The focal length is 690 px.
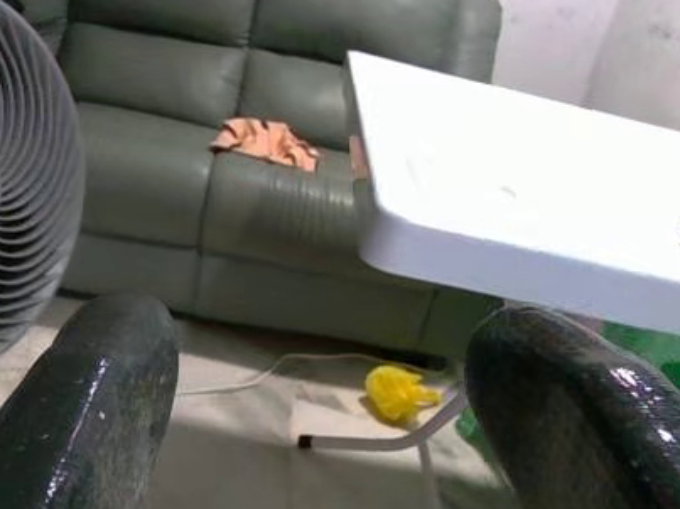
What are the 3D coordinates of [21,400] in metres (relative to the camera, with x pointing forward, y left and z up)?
(0.067, 0.032, -0.015)

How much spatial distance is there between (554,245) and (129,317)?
1.401ft

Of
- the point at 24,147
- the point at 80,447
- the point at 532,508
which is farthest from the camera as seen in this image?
the point at 24,147

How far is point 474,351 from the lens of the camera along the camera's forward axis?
10.4 cm

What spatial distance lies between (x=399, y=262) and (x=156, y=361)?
1.290 ft

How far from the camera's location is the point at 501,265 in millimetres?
468

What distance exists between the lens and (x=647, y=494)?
0.06 m

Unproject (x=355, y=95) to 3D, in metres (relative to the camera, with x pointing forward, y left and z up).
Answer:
(0.808, -0.017, 0.184)

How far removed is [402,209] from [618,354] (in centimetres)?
39.4

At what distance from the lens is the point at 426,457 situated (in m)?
1.17

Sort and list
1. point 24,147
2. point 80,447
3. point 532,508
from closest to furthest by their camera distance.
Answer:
point 80,447 → point 532,508 → point 24,147

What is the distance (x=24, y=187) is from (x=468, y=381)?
1.429 feet

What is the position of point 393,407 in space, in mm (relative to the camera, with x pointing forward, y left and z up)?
(1426, -110, -315)

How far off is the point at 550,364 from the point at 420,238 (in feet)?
1.24

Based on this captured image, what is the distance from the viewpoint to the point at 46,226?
481 millimetres

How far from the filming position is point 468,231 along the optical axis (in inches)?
18.22

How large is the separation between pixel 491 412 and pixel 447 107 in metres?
0.80

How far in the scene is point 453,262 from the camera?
1.532 feet

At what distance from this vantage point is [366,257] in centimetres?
49.3

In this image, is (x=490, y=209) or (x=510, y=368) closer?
(x=510, y=368)

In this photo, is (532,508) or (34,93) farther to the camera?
(34,93)

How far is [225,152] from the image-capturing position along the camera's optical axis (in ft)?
4.80
